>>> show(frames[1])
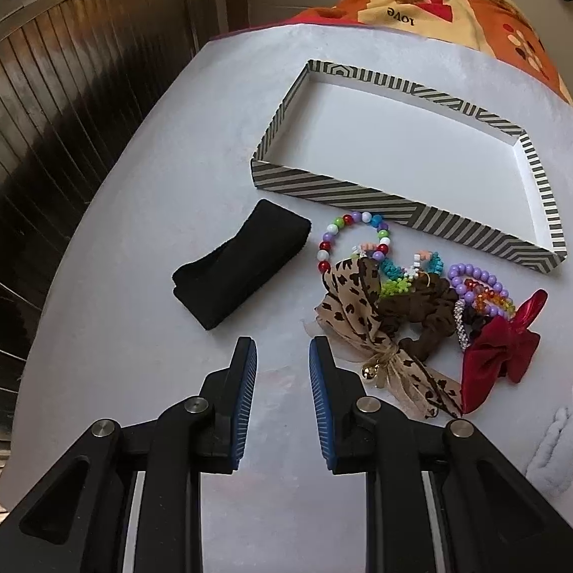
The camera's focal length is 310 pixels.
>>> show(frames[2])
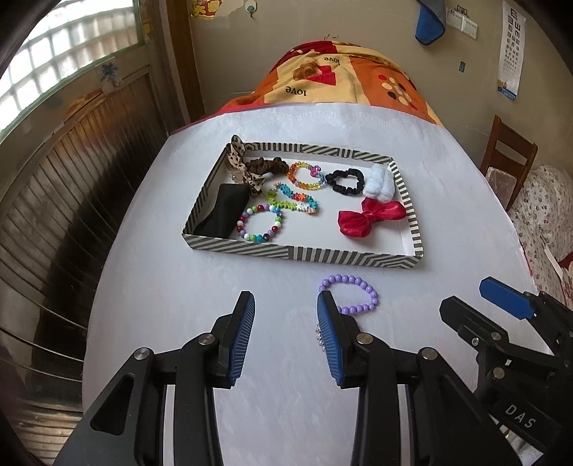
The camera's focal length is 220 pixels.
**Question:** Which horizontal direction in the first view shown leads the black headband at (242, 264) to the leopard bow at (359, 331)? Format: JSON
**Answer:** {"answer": "right"}

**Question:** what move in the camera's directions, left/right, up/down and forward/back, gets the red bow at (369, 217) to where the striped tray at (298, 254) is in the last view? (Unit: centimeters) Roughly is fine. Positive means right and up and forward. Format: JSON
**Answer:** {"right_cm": -11, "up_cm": -5, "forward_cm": -3}

